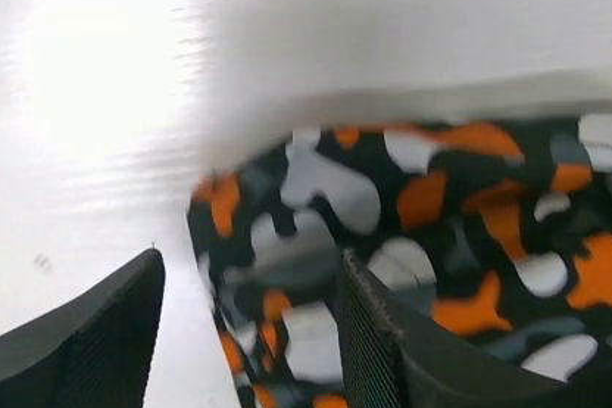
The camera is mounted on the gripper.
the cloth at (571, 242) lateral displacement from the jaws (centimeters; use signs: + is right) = 10
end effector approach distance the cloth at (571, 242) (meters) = 0.02
